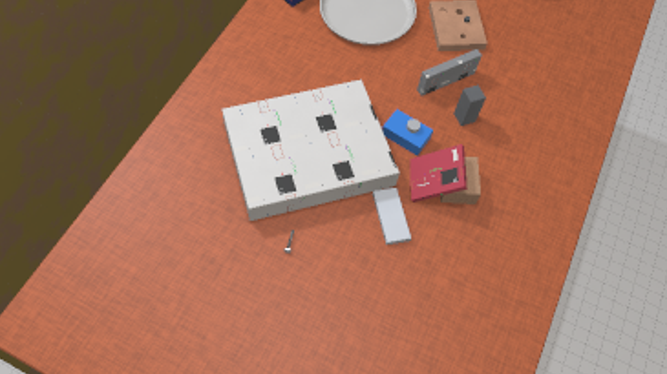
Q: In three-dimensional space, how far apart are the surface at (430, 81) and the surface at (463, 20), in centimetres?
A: 16
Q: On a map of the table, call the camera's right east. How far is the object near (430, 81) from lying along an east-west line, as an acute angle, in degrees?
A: 29
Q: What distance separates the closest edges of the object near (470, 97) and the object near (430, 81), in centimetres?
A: 5
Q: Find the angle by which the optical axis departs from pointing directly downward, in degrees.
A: 29
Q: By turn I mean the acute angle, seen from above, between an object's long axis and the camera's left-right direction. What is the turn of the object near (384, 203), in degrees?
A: 78
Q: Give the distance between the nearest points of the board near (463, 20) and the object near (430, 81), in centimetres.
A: 4
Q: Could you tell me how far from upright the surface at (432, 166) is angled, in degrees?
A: 53
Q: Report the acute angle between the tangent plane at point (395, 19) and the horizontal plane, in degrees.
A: 2
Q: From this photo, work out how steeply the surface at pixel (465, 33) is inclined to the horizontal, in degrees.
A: 1
